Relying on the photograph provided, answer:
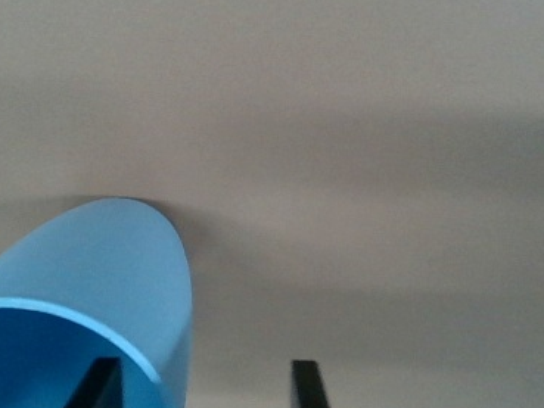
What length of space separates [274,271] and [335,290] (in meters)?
0.028

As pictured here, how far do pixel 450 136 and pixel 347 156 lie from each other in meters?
0.041

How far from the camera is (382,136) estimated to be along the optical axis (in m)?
0.228

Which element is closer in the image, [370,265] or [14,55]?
[14,55]

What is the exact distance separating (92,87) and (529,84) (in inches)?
6.68

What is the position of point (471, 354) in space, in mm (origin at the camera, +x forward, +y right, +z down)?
(266, 91, 68)

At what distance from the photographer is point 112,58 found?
0.214 meters

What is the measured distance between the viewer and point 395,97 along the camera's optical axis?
22.3cm

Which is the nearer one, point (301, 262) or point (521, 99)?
point (521, 99)

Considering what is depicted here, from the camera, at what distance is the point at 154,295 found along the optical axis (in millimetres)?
168

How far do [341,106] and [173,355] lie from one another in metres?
0.117

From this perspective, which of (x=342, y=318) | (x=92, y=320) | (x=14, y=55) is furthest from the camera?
(x=342, y=318)

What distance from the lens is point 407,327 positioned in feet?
0.853

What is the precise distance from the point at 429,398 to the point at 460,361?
0.95 inches

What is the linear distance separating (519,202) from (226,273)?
4.97 inches

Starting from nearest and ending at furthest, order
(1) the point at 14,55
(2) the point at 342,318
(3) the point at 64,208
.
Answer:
1. (1) the point at 14,55
2. (3) the point at 64,208
3. (2) the point at 342,318

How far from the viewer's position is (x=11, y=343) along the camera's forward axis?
7.85 inches

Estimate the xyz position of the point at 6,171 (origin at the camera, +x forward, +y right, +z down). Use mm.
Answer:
(230, -110, -13)

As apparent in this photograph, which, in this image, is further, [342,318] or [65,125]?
[342,318]

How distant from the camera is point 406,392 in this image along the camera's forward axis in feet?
0.895

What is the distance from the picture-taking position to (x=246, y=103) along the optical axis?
0.728ft

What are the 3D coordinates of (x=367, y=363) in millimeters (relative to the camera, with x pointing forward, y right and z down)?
(267, 44, 73)

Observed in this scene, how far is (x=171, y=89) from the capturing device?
8.64 inches
